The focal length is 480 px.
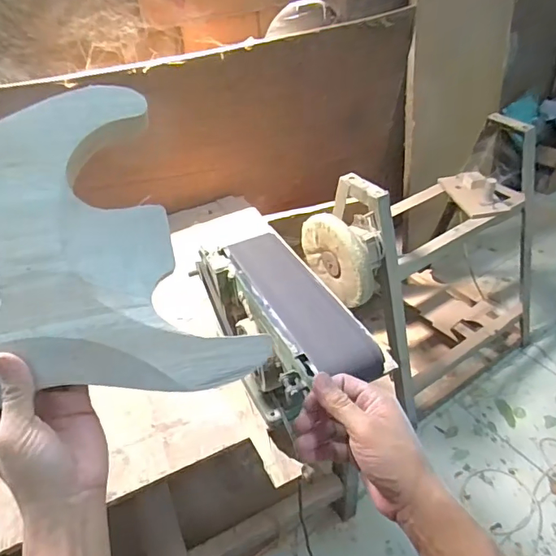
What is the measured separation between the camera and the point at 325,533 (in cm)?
140.4

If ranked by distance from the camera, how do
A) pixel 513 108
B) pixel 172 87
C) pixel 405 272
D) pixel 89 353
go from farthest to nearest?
1. pixel 513 108
2. pixel 405 272
3. pixel 172 87
4. pixel 89 353

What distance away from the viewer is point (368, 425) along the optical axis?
397 mm

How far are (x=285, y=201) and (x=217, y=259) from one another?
86.3cm

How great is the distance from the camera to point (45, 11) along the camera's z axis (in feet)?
4.094

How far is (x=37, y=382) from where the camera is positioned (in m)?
0.370

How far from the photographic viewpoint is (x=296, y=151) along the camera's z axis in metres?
1.619

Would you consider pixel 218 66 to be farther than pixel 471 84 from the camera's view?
No

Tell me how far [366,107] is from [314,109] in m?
0.227

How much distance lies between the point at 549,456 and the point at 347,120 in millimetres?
1303

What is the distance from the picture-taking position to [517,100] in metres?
2.491

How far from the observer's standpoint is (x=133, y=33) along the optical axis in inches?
49.28

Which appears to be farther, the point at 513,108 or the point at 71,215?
the point at 513,108

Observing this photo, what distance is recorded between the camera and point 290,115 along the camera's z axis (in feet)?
4.975

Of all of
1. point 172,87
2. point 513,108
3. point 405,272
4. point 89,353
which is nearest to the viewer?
point 89,353

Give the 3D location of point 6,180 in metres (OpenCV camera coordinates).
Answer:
(-0.212, -0.076, 0.371)

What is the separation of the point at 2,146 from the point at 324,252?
95.3 cm

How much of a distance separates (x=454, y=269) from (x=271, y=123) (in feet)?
3.353

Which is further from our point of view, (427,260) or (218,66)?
(427,260)

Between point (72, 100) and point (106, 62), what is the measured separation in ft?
3.397

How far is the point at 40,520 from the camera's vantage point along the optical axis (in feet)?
1.122

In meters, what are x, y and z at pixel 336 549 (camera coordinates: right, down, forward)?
(0.169, 0.787, 1.380)

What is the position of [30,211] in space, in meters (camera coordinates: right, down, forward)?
(-0.195, -0.052, 0.374)
